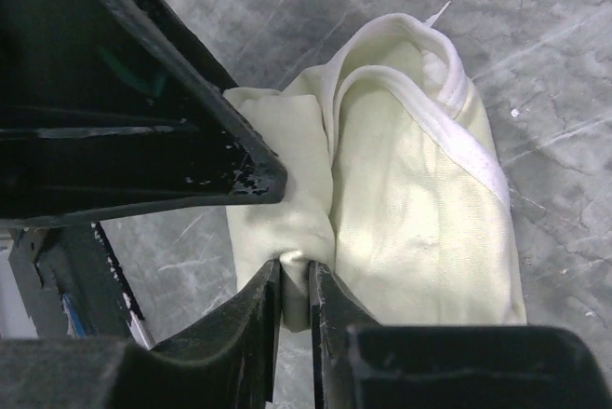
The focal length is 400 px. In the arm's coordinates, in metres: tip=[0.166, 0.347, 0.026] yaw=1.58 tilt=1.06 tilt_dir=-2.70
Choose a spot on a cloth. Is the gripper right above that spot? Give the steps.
Cloth: pixel (392, 209)
Spot straight below the gripper: (298, 271)
Error right in the image ≈ 0.036 m
Error up in the image ≈ 0.022 m
Image right, in the arm's axes = (cos(yaw), sin(yaw)) = (cos(1.58), sin(1.58)) = (-0.009, 1.000)
Image up, in the arm's axes = (-sin(yaw), cos(yaw)) = (-1.000, -0.009)
Move = error right · image right + error up · image up = 0.036 · (-0.009, 1.000) + 0.022 · (-1.000, -0.009) = (-0.022, 0.036) m
Target = tip + move = (0.166, 0.347) + (-0.022, 0.036) = (0.144, 0.383) m
Distance to move = √((-0.022)² + 0.036²) = 0.042 m
Lined up (within 0.02 m)? 0.042 ≥ 0.02, so no
